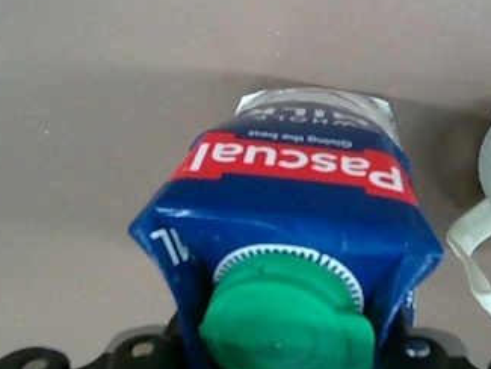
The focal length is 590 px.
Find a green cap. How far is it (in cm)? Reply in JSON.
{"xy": [284, 325], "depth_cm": 11.0}
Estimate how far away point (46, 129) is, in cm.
29.5
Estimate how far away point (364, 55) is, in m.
0.290
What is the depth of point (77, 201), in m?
0.303
